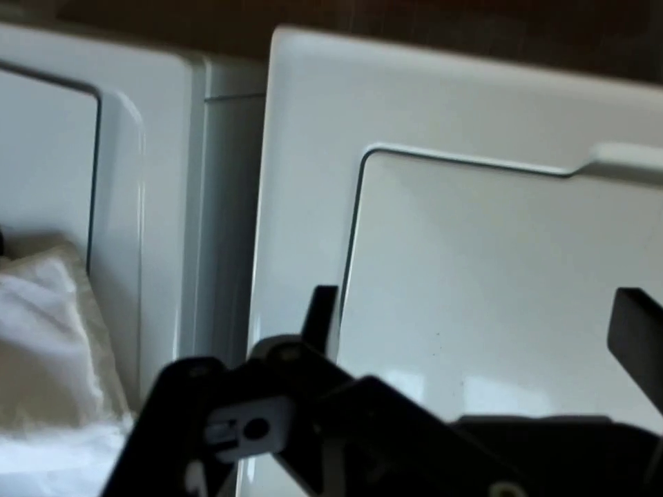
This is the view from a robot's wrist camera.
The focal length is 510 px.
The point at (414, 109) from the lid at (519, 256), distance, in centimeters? 15.8
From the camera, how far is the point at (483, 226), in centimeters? 43.3
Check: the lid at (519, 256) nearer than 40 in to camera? Yep
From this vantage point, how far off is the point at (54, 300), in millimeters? 472
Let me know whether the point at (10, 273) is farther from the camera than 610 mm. Nope
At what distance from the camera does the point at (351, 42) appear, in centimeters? 40.2
